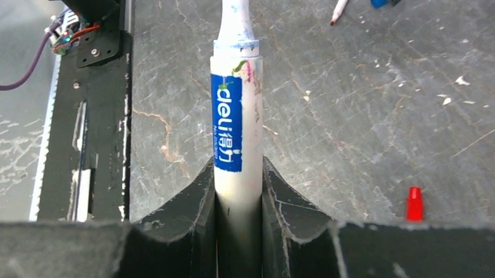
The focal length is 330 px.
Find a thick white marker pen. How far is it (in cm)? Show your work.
Position in the image: (237, 97)
Opposite edges: (213, 130), (262, 129)
Span in pixels = sqrt((262 - 213)^2 + (130 - 129)^2) = 49 px
Real span: about 1.4 cm
Depth = focal length * real span / span in pixels = 330 * 1.4 / 49 = 9.4 cm
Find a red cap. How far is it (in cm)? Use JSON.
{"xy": [413, 201], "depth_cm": 26.3}
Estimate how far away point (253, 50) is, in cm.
8.8
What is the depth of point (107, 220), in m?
0.353
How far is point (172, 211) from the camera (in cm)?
8.5
